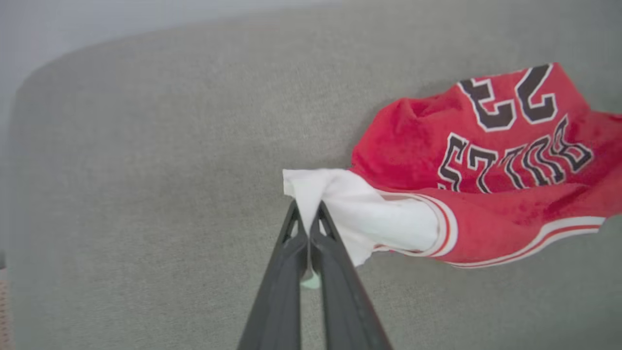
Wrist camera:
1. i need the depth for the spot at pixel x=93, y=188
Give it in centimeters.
The camera is 25.0 cm from the spot at pixel x=93, y=188.
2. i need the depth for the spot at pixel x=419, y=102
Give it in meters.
Roughly 0.232 m from the viewpoint.
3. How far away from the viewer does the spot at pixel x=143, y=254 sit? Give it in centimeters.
Looks like 23.5 cm.
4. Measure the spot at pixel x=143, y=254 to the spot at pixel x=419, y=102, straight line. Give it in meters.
Around 0.313 m.
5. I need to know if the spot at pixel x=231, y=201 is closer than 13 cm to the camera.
Nope
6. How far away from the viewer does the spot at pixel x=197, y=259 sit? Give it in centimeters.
Looks like 23.5 cm.
